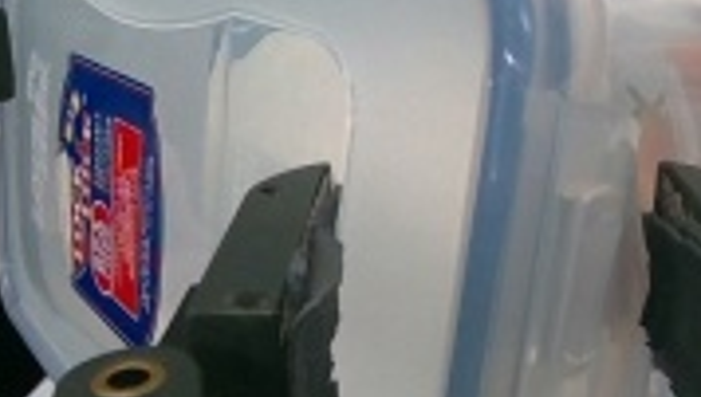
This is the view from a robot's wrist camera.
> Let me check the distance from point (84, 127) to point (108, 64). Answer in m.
~0.022 m
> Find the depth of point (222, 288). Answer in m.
The camera is 0.075 m from point (222, 288).
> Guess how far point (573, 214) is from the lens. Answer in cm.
It's 8.8 cm away.
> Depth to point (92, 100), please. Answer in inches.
It's roughly 8.4 in from the lens.
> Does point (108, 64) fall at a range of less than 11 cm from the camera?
no
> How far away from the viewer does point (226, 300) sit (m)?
Depth: 0.073 m.
